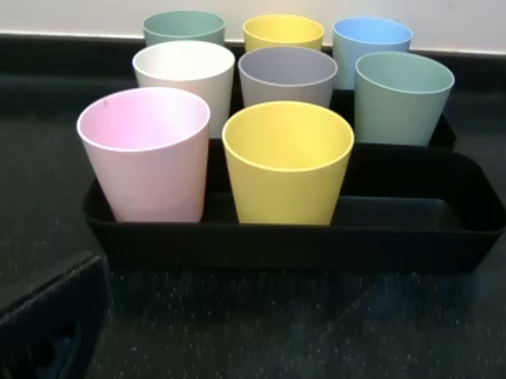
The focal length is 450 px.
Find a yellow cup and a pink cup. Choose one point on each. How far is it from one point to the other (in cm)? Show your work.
Yellow cup: at (287, 138), depth ≈ 29.1 cm
Pink cup: at (144, 127), depth ≈ 28.3 cm
Difference in the image plane ≈ 9.1 cm
Depth difference = 29.1 − 28.3 = 0.8 cm
Total distance = √(difference in the image plane² + depth difference²) = √(9.1² + 0.8²) = 9.1 cm
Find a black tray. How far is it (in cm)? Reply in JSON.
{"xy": [425, 193], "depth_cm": 33.9}
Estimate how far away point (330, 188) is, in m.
0.254
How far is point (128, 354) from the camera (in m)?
0.231
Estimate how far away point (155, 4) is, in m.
0.454
